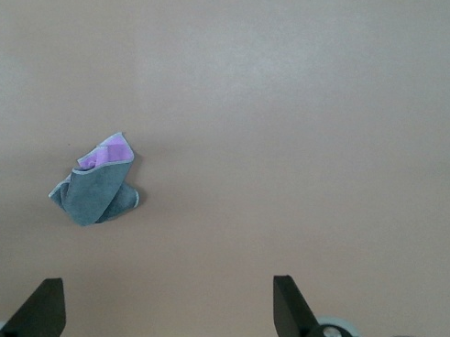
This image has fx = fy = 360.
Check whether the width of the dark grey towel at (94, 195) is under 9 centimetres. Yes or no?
No

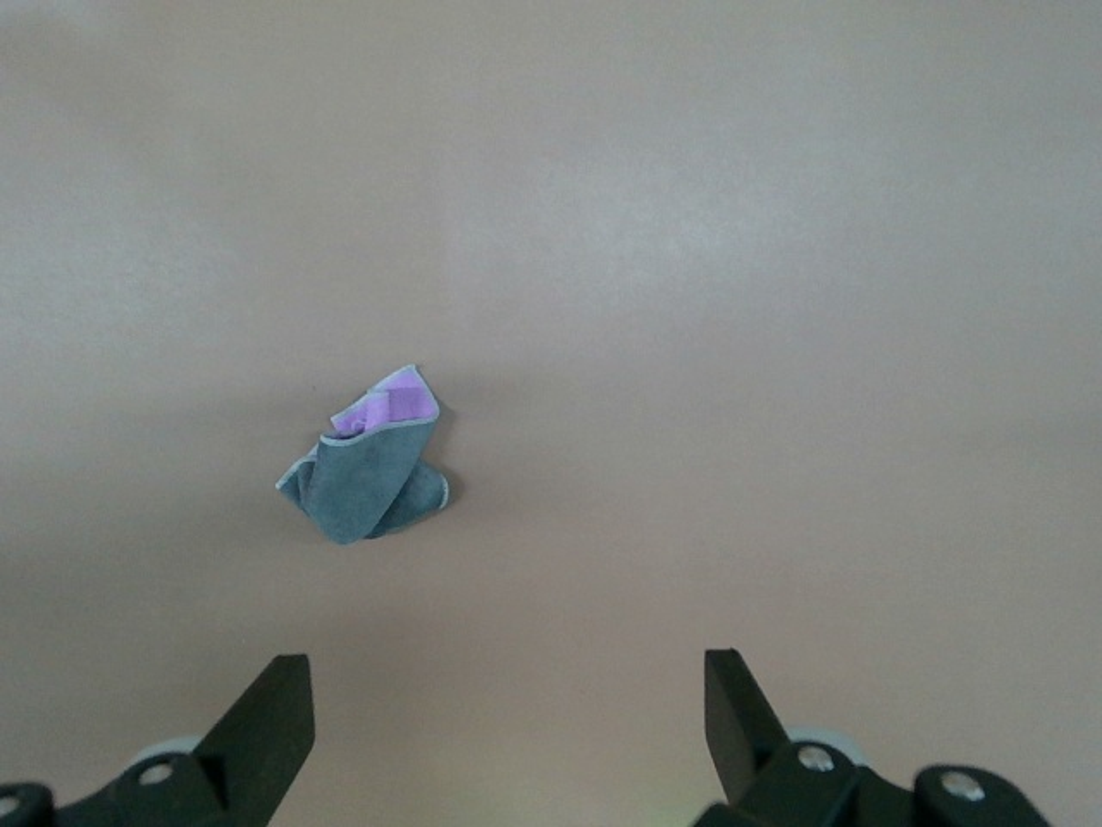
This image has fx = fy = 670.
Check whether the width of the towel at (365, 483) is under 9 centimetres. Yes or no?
No

